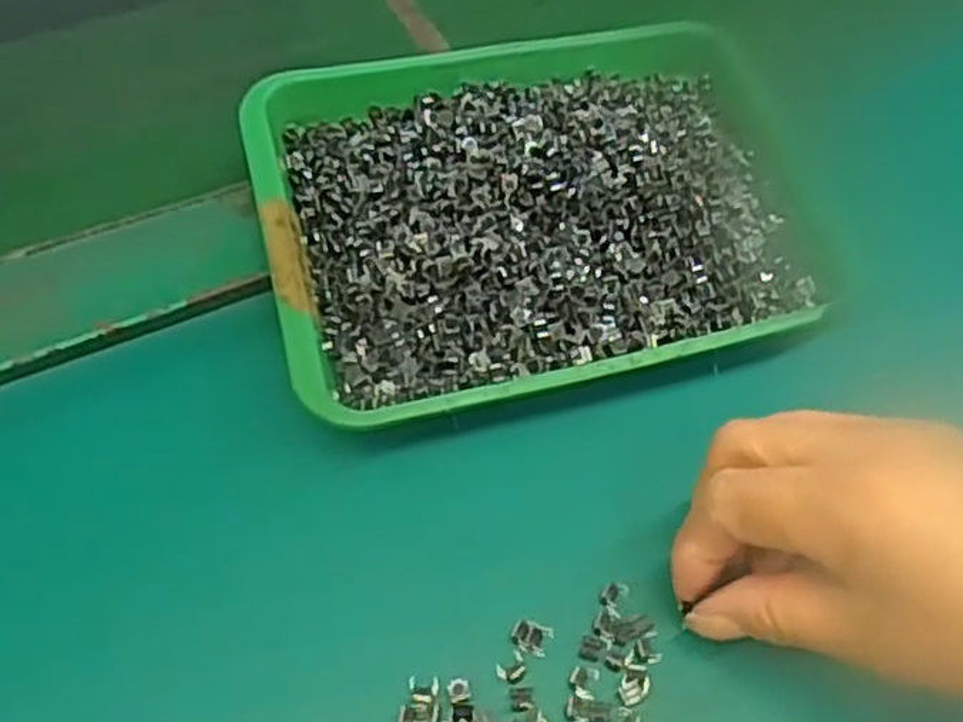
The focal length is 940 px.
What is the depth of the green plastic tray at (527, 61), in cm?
37.0
